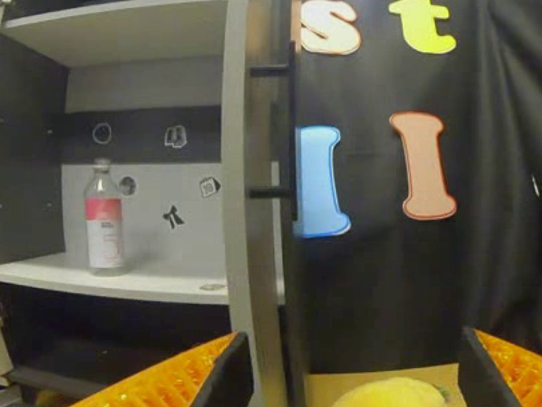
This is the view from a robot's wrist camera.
1. Locate the bottle and estimate the distance from the camera (mm).
(105, 216), 604 millimeters
